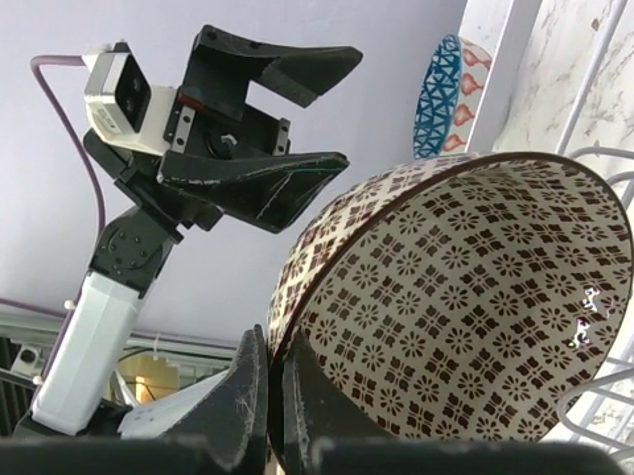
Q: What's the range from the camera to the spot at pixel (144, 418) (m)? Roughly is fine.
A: 0.52 m.
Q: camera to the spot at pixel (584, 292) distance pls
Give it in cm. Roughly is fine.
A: 17 cm.
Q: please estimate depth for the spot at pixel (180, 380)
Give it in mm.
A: 916 mm.
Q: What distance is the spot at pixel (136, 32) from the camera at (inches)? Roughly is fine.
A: 26 in.
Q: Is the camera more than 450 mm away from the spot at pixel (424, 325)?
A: Nope.
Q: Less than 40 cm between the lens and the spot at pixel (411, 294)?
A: Yep.
